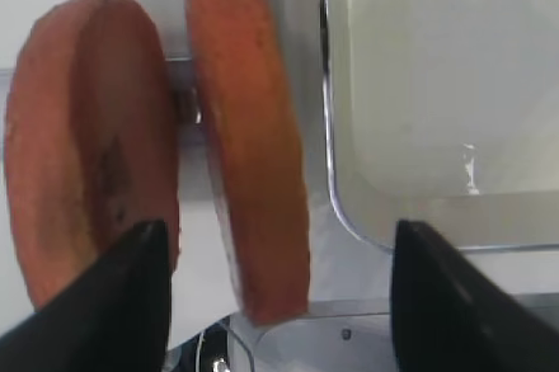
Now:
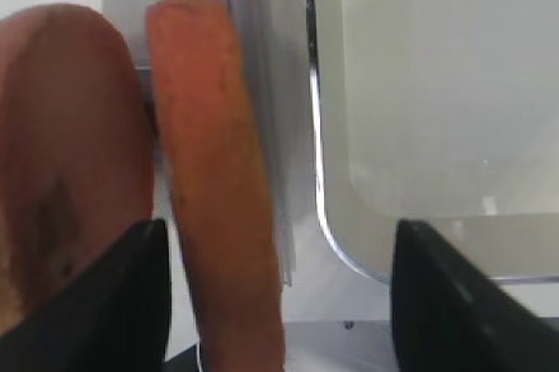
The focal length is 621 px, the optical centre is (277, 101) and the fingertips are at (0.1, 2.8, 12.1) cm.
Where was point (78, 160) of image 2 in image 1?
[127, 126]
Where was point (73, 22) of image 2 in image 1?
[121, 7]
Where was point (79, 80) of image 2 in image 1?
[126, 57]
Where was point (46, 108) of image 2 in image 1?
[105, 74]
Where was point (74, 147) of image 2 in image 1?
[124, 114]
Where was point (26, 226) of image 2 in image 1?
[93, 168]
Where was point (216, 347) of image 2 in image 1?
[249, 288]
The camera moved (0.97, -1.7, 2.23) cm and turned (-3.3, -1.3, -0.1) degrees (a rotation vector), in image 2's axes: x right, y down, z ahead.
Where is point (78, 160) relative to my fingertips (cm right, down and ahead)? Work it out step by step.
In image 1: (127, 126)
Lens distortion: small
With the camera's turn undone = (127, 126) rotated by (3.3, 1.3, 0.1) degrees = (142, 90)
Disparity in y = 90 - 160 = -70 px
Pixels from centre = 90 - 101 = -11 px
Depth = (focal length * move down - pixels from centre * move ahead) / disparity = (621 * (-1.7) - (-11) * 2.23) / (-70) = (-1055.7 - (-24.53)) / (-70) = -1031.17 / (-70) = 14.7 cm
Right of the camera = (x - centre x) * depth / focal length = (78 - 277) * 14.7 / 621 = -4.7 cm
Down from the camera = (y - centre y) * depth / focal length = (160 - 101) * 14.7 / 621 = 1.4 cm
From the fingertips = (right, down, depth) - fingertips = (-4.7, 1.4, 14.7) - (0.1, 2.8, 12.1) = (-4.8, -1.4, 2.6) cm
If I closed now, would that point be between the fingertips? no
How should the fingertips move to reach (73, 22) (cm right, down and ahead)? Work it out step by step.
In image 1: (121, 7)
Lens distortion: small
With the camera's turn undone = (121, 7) rotated by (3.3, 1.3, 0.1) degrees = (135, -30)
Disparity in x = 135 - 73 = 62 px
Pixels from centre = 135 - 277 = -142 px
Depth = (focal length * move right - pixels from centre * move ahead) / disparity = (621 * 0.97 - (-142) * 2.23) / 62 = (602.37 - (-316.66)) / 62 = 919.03 / 62 = 14.8 cm
Right of the camera = (x - centre x) * depth / focal length = (73 - 277) * 14.8 / 621 = -4.9 cm
Down from the camera = (y - centre y) * depth / focal length = (22 - 101) * 14.8 / 621 = -1.9 cm
From the fingertips = (right, down, depth) - fingertips = (-4.9, -1.9, 14.8) - (0.1, 2.8, 12.1) = (-5.0, -4.7, 2.7) cm
If I closed now, would that point be between the fingertips? no
